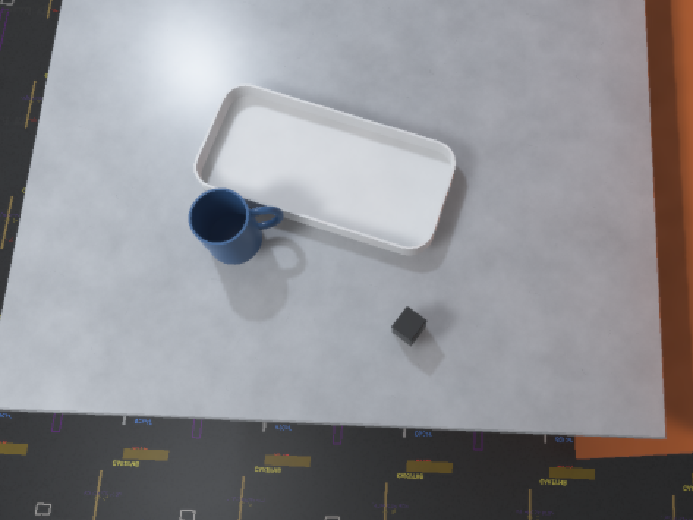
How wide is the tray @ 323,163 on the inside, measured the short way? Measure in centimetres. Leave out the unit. 14.9
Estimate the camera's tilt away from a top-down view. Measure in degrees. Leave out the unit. 16
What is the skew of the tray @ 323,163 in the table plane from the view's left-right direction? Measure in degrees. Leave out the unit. 19
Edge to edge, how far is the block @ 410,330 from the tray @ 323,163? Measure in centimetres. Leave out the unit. 7.6
